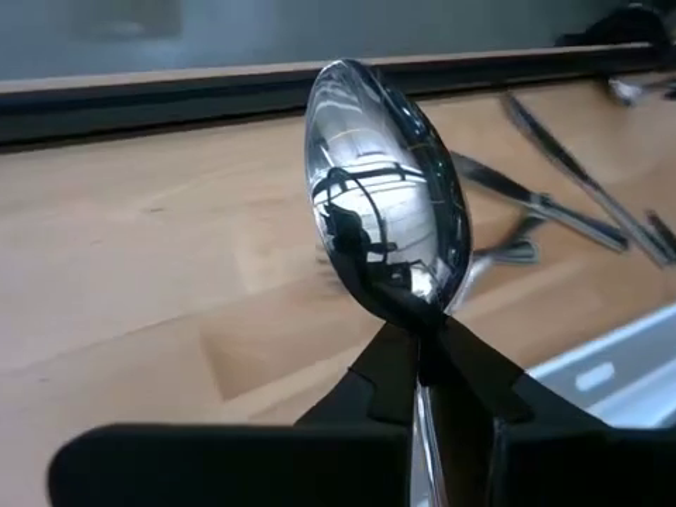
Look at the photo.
### Which is closest to the camera between pixel (271,135) and the spoon seen at (382,190)? Use a full sentence.
The nearer to the camera, of pixel (271,135) and the spoon seen at (382,190), is the spoon seen at (382,190).

### Range to pixel (387,234)? Round it. Tell me briefly.
Along the camera's viewing axis, pixel (387,234) is 4 inches out.

### Tell which is farther away: pixel (166,386) or pixel (652,164). Use a full sentence.
Comparing pixel (652,164) and pixel (166,386), the more distant object is pixel (652,164).

### Identify the one closer to the camera: pixel (54,273) or pixel (555,273). Use a full sentence.
Looking at pixel (54,273) and pixel (555,273), what sits nearer the lens is pixel (54,273).

### Is pixel (40,162) out past 6 inches from the camera? Yes or no?
Yes.

